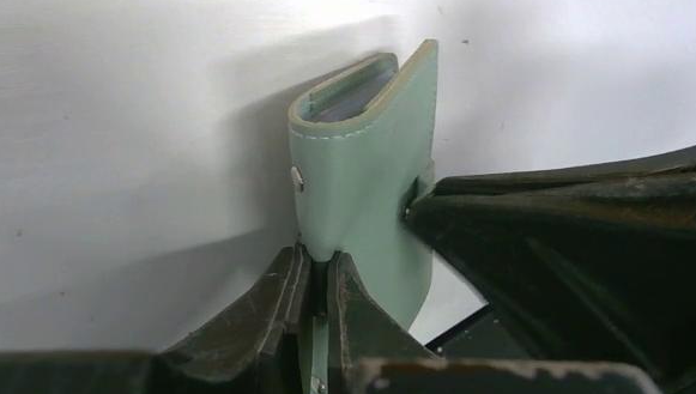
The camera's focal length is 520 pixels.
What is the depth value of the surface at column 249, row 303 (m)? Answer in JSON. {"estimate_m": 0.099}
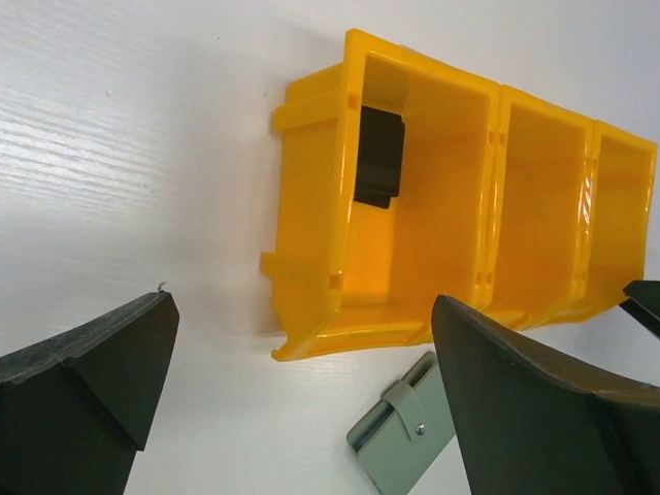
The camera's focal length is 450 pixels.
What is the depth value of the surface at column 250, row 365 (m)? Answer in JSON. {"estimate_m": 0.284}
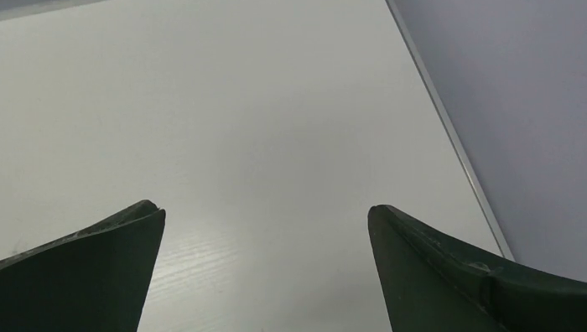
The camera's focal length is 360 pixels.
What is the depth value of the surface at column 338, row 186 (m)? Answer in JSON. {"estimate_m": 0.456}
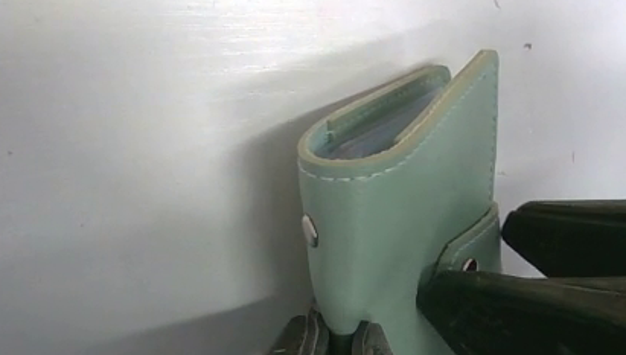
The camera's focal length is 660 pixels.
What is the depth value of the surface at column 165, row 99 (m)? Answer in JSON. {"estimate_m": 0.131}
